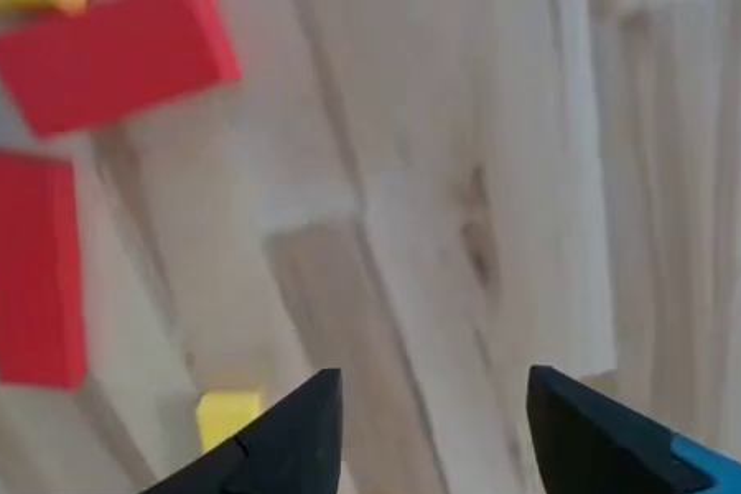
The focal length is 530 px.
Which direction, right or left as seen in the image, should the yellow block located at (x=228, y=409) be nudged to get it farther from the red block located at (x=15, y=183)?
right
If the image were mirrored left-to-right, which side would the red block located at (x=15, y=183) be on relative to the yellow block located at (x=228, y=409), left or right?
right
